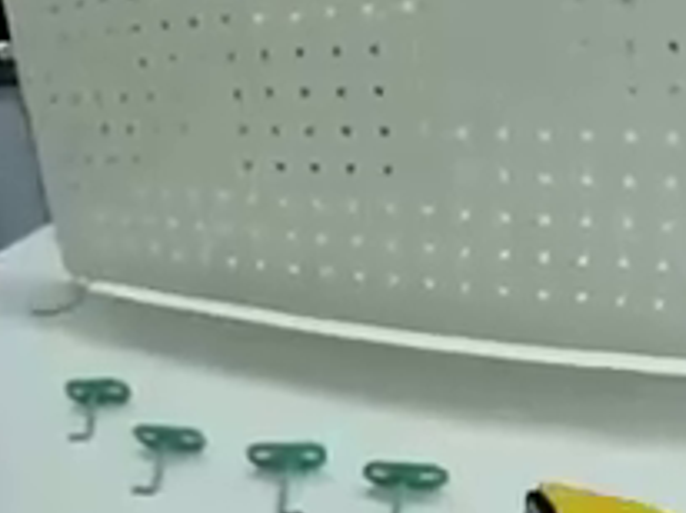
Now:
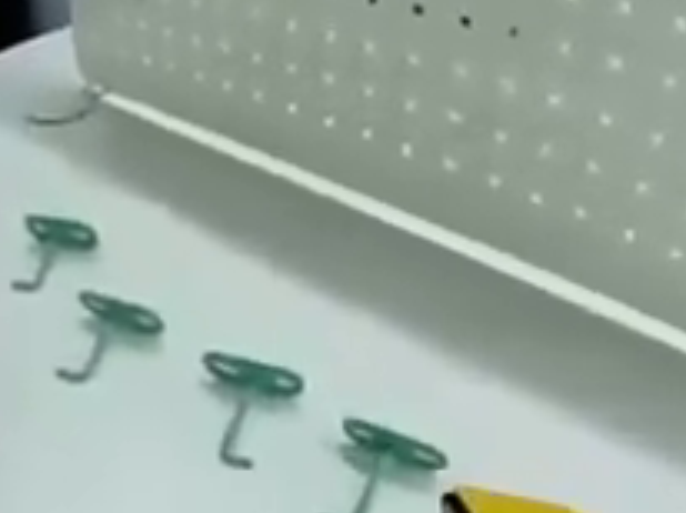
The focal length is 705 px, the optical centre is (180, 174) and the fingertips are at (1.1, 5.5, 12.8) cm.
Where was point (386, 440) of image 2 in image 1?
[398, 473]
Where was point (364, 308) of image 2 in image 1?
[357, 399]
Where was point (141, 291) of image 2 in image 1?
[181, 418]
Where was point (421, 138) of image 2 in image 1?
[369, 265]
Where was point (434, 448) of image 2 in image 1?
[436, 466]
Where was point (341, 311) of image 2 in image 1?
[340, 404]
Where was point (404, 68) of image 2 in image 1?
[346, 214]
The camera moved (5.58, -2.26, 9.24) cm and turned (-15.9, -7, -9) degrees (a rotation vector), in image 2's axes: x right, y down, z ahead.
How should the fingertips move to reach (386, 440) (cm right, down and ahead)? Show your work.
Match in image 1: (398, 473)
Lens distortion: too large to triangulate
Estimated depth ≈ 24.7 cm
Right of the camera ≈ 7.8 cm
Down from the camera ≈ 10.2 cm
Offset = (right, down, depth) − fingertips = (7.8, 10.2, 24.7) − (1.1, 5.5, 12.8) = (6.7, 4.7, 11.9) cm
Would closing now pinch that exact spot? no
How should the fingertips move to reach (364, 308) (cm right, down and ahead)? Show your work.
Match in image 1: (357, 399)
Lens distortion: too large to triangulate
Estimated depth ≈ 33.0 cm
Right of the camera ≈ 8.9 cm
Down from the camera ≈ 6.5 cm
Offset = (right, down, depth) − fingertips = (8.9, 6.5, 33.0) − (1.1, 5.5, 12.8) = (7.8, 1.0, 20.2) cm
Would closing now pinch that exact spot? no
